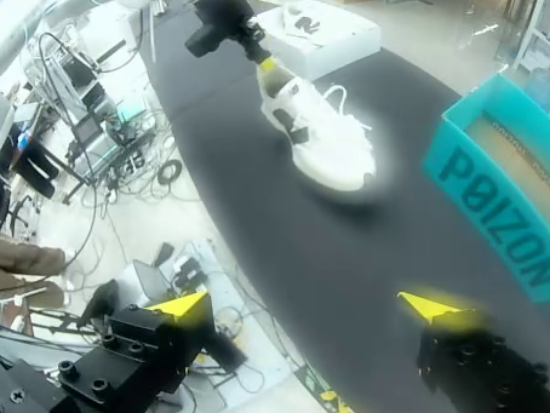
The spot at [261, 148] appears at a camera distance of 57.1 cm.
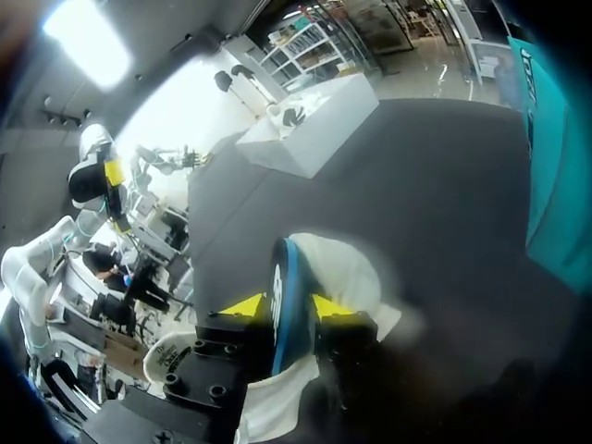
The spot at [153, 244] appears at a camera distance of 181.3 cm.
